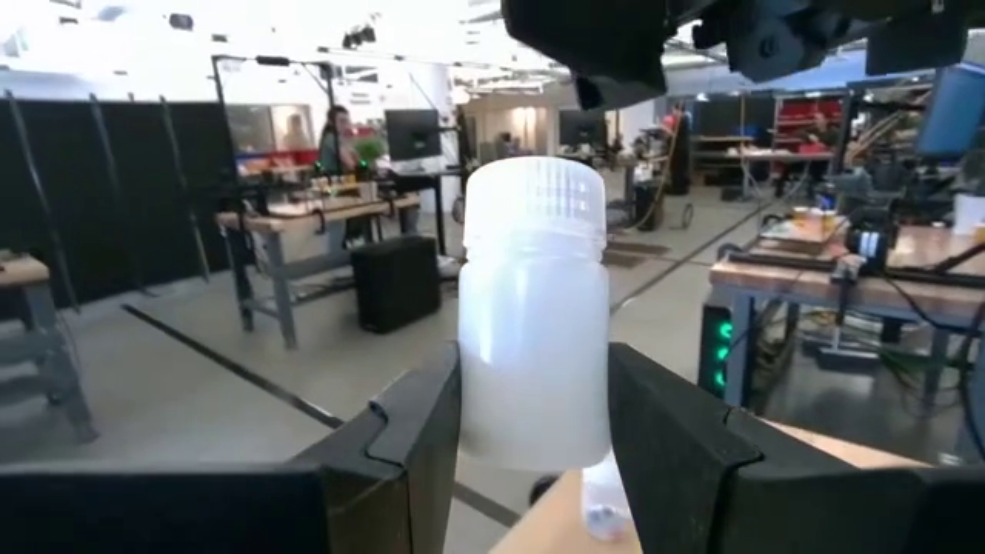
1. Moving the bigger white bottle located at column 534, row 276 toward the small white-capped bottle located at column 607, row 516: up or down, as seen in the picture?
Down.
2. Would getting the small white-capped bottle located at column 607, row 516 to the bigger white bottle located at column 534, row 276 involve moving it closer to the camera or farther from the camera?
Closer.
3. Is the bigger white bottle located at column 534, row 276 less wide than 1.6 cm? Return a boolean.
False
